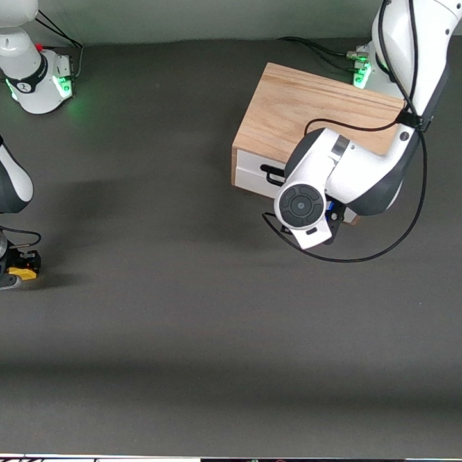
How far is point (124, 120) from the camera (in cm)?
124.5
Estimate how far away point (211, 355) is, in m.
1.003
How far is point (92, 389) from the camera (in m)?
0.989
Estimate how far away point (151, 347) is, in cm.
101.8
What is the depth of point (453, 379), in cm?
95.8
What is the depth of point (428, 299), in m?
1.022
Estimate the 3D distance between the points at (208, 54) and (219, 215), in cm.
53.9
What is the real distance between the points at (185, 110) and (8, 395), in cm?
88.8
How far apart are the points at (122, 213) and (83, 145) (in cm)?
24.9
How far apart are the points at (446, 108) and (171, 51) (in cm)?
84.1
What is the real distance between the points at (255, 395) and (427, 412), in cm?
38.4
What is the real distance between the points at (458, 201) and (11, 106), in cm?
131.1
